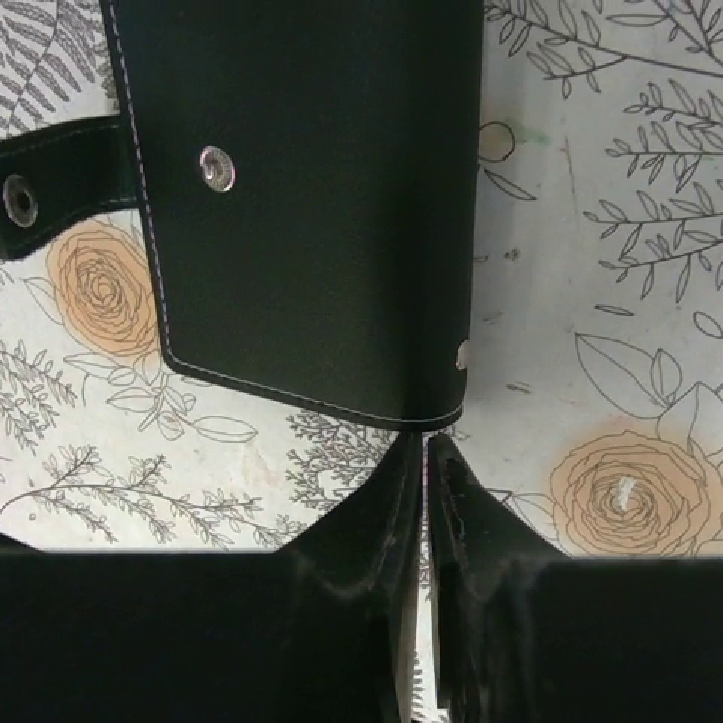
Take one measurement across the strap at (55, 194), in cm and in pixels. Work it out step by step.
True span ≈ 2.0 cm
Opposite edges: (37, 130), (65, 229)
Span in pixels = √((65 − 37)² + (229 − 130)²) = 103 px
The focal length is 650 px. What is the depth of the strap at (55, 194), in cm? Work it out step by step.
Depth = focal length × true span ÷ span in pixels = 650 × 2.0 ÷ 103 = 12.6 cm
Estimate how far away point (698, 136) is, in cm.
12.0
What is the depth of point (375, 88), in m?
0.110
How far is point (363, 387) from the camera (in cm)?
14.2
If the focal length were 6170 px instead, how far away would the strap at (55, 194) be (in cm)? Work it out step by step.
Depth = focal length × true span ÷ span in pixels = 6170 × 2.0 ÷ 103 = 119.8 cm
